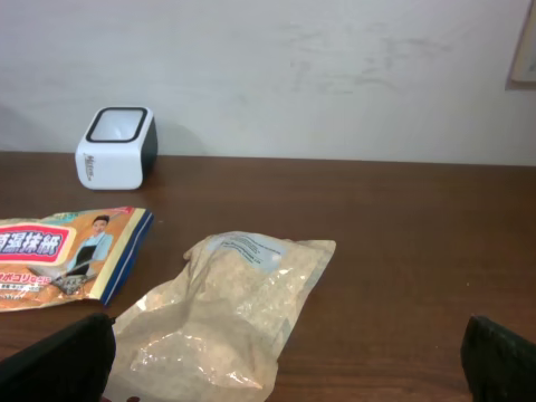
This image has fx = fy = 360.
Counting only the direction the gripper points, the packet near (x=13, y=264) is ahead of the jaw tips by twenty centimetres.
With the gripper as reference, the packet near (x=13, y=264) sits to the left.
